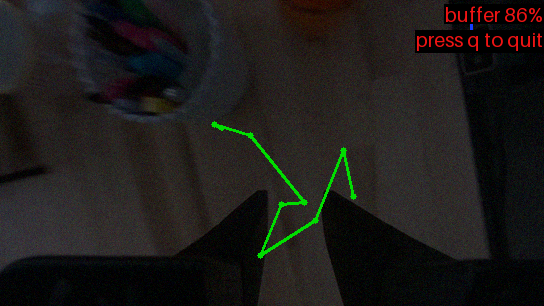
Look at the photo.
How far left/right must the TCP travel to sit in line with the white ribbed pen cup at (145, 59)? Left by 92 millimetres
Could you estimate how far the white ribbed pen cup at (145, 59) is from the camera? About 174 millimetres
